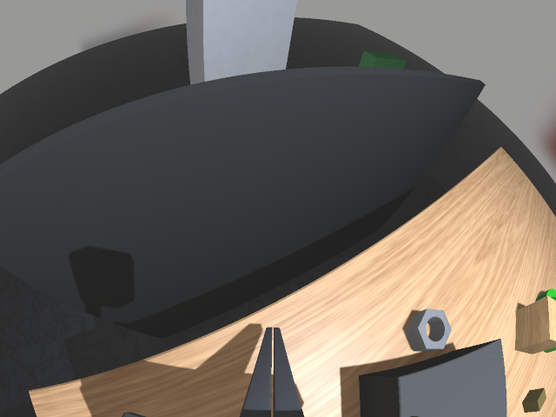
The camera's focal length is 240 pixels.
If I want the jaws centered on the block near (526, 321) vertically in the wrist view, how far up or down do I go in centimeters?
6.4 centimeters down in the tool frame.

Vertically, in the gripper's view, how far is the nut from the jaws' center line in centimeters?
You need 3.5 centimeters down.

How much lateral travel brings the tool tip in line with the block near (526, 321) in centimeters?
For the block near (526, 321): 33.1 centimeters right.

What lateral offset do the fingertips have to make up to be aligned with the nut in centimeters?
Something like 15.9 centimeters right.

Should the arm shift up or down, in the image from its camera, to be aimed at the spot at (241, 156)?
The gripper should go up.

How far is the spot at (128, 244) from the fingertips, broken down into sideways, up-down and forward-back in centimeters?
It's 17.8 centimeters left, 2.7 centimeters up and 10.5 centimeters forward.

